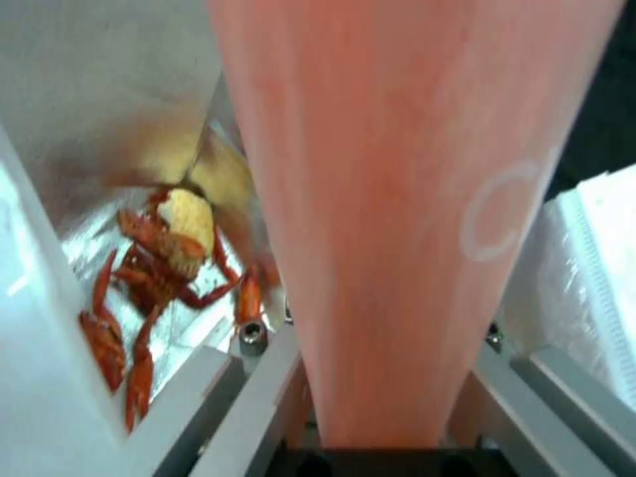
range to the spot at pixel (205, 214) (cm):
41.7
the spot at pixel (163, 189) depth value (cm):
40.9
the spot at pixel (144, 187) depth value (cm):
38.9
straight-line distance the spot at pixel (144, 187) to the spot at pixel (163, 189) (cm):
2.4
